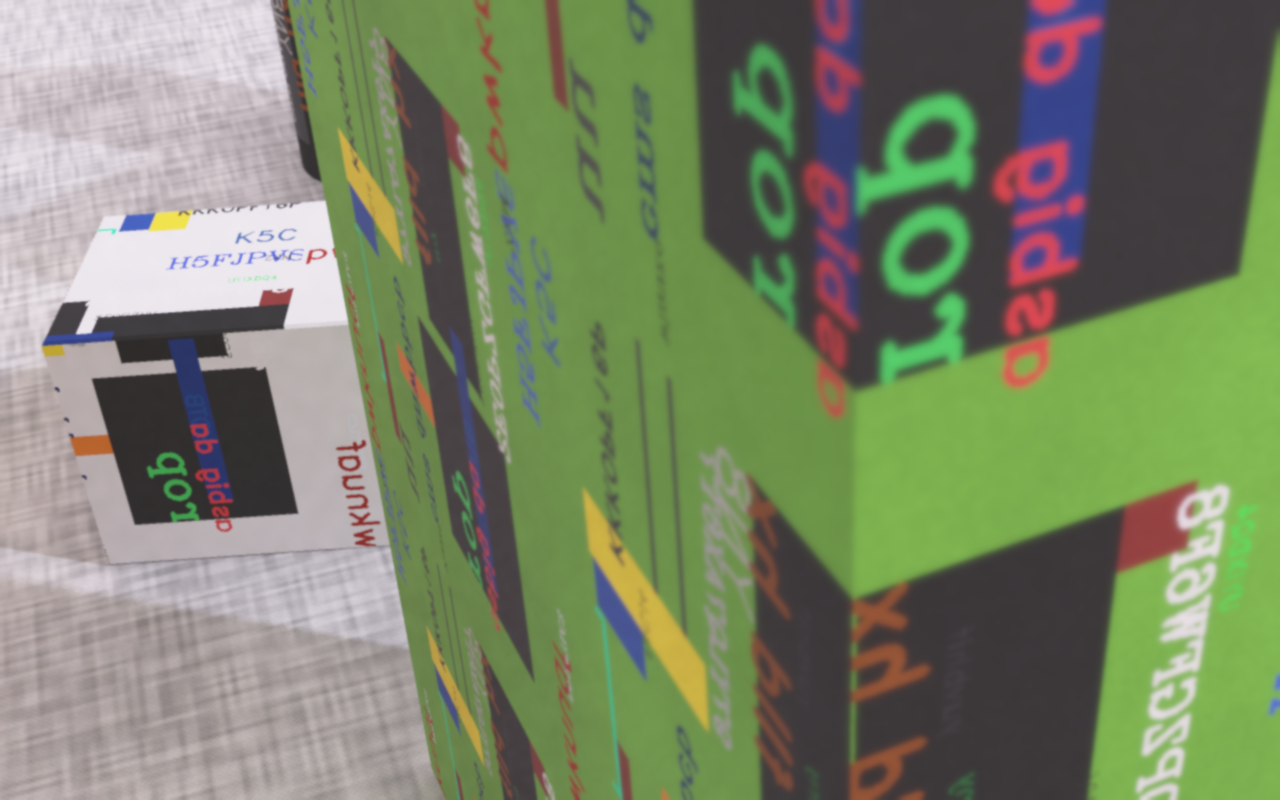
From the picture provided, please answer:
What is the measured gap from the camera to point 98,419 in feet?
1.420

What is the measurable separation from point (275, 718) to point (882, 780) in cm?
29.4

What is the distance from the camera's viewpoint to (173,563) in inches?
18.09

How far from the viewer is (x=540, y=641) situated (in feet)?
0.774

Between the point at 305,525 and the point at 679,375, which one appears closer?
the point at 679,375

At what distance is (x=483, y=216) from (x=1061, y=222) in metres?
0.097

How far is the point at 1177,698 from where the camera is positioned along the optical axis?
0.149 meters

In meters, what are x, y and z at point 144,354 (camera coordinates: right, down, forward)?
(-0.124, -0.011, 0.422)

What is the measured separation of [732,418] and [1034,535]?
26 millimetres

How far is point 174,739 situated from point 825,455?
1.042 feet

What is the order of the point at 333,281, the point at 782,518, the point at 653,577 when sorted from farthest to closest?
the point at 333,281, the point at 653,577, the point at 782,518

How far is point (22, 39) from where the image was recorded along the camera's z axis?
0.787 metres

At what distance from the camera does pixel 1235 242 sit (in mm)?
123

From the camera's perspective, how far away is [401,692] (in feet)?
1.354

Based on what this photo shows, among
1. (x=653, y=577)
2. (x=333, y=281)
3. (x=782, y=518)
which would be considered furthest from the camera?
(x=333, y=281)

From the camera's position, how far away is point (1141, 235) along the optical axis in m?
0.118

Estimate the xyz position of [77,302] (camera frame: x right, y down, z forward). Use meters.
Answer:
(-0.145, -0.025, 0.435)

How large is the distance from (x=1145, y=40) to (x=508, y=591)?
156 mm

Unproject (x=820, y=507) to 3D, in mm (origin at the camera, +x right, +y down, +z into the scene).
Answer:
(14, 8, 127)

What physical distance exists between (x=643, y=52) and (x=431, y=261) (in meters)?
0.104

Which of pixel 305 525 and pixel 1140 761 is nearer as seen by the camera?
pixel 1140 761

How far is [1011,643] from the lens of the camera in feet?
0.446
